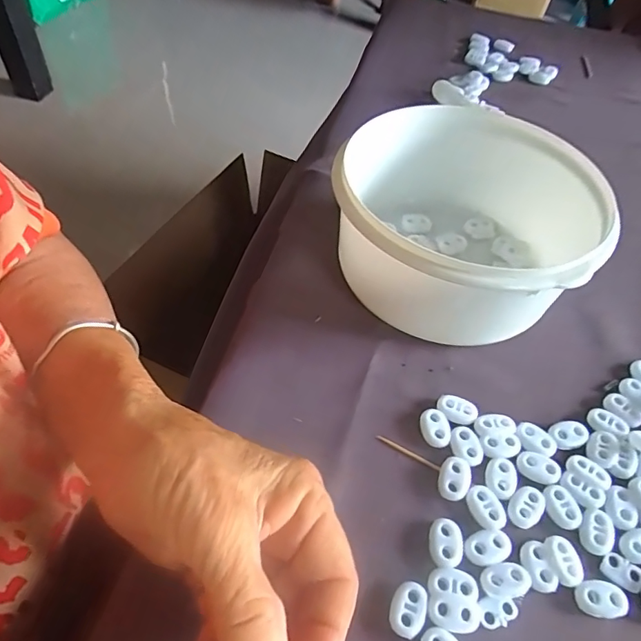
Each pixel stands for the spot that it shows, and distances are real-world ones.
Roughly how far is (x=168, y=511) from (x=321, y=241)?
0.781 ft

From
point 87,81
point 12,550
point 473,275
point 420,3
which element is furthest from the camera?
point 87,81

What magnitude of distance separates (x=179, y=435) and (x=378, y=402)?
13.6 centimetres

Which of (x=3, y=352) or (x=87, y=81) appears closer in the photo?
(x=3, y=352)

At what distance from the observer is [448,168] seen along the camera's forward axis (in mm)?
365

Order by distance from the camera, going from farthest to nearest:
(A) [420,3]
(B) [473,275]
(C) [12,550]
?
(A) [420,3]
(B) [473,275]
(C) [12,550]

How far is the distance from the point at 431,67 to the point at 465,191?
0.274 meters

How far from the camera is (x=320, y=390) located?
0.923ft

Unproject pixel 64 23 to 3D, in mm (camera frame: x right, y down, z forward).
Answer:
(-833, -960, 1643)

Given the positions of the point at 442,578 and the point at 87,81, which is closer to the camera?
the point at 442,578

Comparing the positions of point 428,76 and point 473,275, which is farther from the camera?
point 428,76

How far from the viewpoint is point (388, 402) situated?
11.07 inches

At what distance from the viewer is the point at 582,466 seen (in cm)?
25.8

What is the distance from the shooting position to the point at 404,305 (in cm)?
29.3

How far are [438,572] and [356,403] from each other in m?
0.097

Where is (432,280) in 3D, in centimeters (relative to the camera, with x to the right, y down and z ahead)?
(5.8, -2.0, 25.8)

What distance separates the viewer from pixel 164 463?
0.539 ft

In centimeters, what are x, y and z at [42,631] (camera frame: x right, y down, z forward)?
(-13.7, 15.4, 22.8)

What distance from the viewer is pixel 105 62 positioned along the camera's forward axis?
1805 millimetres

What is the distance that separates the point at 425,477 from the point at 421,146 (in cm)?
23.3

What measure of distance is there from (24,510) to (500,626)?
0.217 metres

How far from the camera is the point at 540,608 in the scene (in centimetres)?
21.8

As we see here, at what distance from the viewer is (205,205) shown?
741mm
